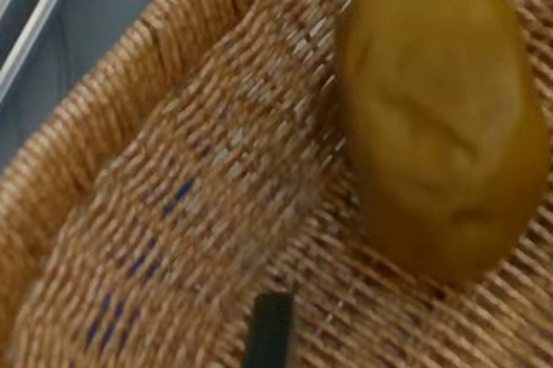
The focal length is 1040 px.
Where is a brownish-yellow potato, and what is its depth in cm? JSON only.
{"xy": [450, 149], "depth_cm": 25.9}
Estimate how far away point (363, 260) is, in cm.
30.7
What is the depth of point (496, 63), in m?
0.264
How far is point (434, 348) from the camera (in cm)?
29.0
